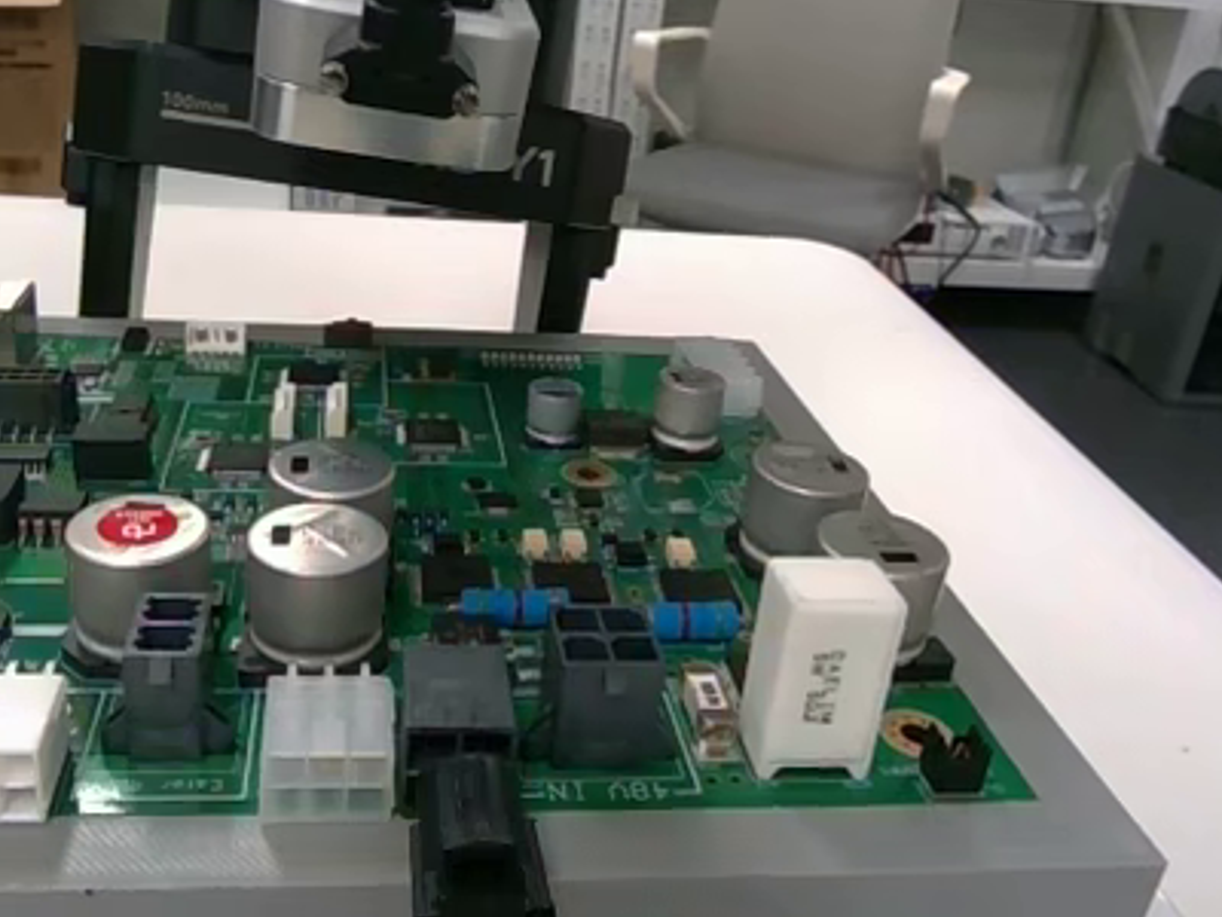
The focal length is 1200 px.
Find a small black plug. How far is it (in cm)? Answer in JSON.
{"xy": [471, 869], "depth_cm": 11.0}
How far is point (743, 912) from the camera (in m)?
0.128
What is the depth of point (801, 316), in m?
0.743
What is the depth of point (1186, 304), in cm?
239.2
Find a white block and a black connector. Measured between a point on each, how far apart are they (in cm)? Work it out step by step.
White block: at (817, 661), depth ≈ 13.4 cm
Black connector: at (459, 707), depth ≈ 12.9 cm
Offset in the image plane ≈ 4.0 cm
Depth offset = 13.4 − 12.9 = 0.5 cm
Distance = √(offset in the image plane² + depth offset²) = √(4.0² + 0.5²) = 4.0 cm
